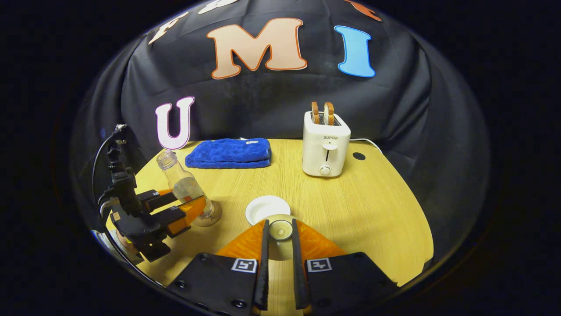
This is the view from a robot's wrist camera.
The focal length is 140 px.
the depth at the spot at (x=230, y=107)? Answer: Around 577 millimetres
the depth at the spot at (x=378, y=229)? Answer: Around 239 millimetres
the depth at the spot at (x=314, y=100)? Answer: Around 526 millimetres
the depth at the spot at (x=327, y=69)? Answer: Around 422 millimetres
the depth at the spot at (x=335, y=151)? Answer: Around 356 millimetres
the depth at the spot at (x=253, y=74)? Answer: Around 464 millimetres
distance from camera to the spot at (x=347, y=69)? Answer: Around 399 millimetres
